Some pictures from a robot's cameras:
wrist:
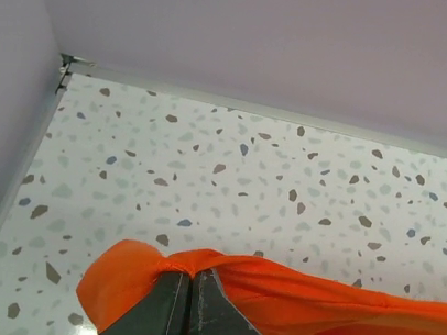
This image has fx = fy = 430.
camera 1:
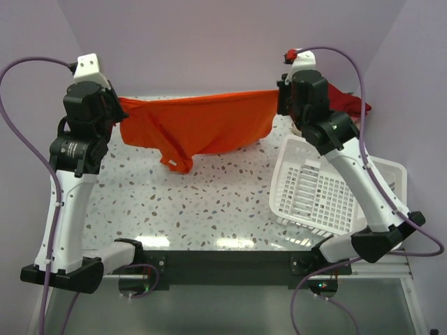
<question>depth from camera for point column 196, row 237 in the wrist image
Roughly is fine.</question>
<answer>0.58 meters</answer>
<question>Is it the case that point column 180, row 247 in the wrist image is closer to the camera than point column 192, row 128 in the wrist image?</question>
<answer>yes</answer>
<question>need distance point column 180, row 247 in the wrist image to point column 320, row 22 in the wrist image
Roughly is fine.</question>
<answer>0.36 meters</answer>
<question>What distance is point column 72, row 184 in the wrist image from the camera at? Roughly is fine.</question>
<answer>0.60 meters</answer>
